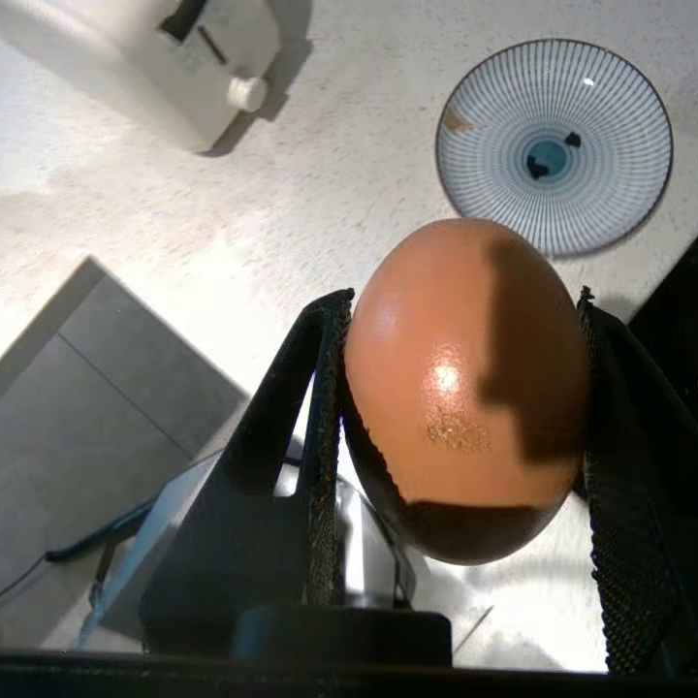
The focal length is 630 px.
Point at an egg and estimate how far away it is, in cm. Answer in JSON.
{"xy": [467, 389], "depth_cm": 8.9}
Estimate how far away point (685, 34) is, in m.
0.512
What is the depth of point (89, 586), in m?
1.360
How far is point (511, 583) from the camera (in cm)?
46.6
